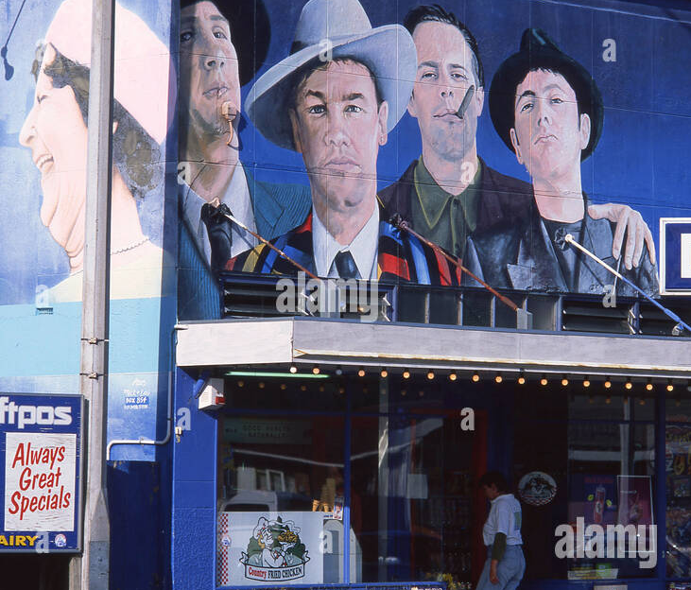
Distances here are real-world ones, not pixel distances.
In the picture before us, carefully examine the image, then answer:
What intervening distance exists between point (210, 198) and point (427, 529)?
15.5ft

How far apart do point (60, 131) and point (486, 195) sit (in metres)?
4.99

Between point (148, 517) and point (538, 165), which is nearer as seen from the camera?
point (148, 517)

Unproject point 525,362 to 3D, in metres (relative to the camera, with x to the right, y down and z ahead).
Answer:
(1.91, 0.72, 17.29)

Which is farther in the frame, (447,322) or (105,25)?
(447,322)

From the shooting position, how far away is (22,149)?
18.7 metres

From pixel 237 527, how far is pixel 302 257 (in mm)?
3036

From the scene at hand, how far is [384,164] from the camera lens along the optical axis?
18.4 m

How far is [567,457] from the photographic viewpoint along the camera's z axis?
1939 cm

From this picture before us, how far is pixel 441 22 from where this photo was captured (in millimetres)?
19003

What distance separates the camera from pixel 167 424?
16684 millimetres

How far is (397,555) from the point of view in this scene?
18.3 m

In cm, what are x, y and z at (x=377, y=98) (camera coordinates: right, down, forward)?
(36, -222, 1850)

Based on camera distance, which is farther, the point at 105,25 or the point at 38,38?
the point at 38,38

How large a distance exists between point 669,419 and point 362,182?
5.06 metres

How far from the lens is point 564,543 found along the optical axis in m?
19.3

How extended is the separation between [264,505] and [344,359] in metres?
2.11

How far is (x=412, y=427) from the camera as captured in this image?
18615 millimetres

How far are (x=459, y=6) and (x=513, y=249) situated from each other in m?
2.92

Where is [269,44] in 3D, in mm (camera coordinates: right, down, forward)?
(-824, -2722, 17764)

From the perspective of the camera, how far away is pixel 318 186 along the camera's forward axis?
18.0m
